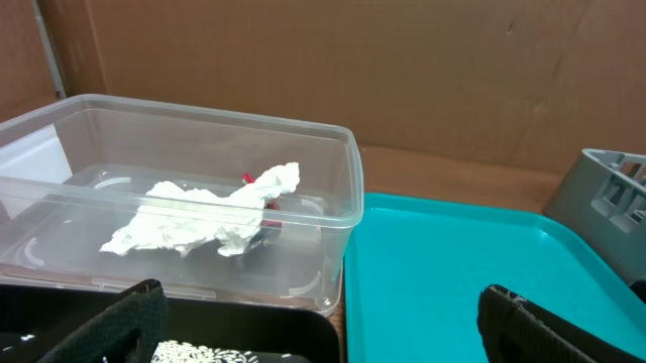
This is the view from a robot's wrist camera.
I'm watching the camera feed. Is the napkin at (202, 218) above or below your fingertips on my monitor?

above

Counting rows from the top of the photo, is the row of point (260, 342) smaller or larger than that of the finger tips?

larger

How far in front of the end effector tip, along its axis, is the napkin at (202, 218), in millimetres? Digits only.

127

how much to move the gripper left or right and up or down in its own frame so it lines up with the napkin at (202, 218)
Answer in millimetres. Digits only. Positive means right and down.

-86, 53

